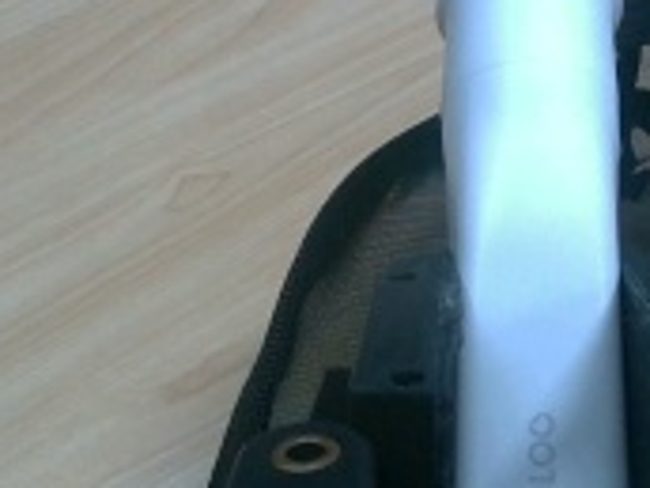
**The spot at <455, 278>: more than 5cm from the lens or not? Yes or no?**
yes

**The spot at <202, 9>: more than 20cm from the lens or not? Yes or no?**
yes

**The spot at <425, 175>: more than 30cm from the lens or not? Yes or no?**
no

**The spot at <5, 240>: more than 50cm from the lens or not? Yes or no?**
no

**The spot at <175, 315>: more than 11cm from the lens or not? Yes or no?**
yes

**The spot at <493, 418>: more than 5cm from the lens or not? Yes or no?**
yes

